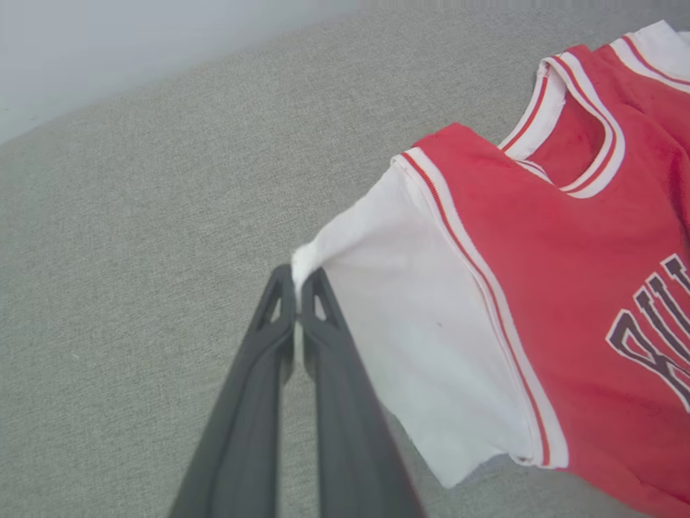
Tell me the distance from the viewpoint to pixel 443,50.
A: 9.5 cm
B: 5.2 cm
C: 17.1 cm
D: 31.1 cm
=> D: 31.1 cm
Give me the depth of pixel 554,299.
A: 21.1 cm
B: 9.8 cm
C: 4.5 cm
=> A: 21.1 cm
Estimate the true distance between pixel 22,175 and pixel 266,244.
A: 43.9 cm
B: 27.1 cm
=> B: 27.1 cm
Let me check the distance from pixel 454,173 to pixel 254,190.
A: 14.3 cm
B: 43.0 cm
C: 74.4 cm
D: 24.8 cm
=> A: 14.3 cm
